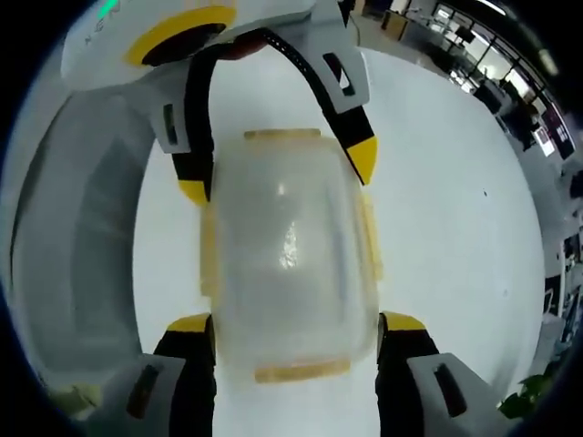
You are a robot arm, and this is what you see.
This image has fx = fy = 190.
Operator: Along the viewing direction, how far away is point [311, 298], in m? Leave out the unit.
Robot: 0.147
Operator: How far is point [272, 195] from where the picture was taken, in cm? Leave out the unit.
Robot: 16.8
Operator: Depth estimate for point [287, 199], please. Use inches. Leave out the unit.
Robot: 6.6
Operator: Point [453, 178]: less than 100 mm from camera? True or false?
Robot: false
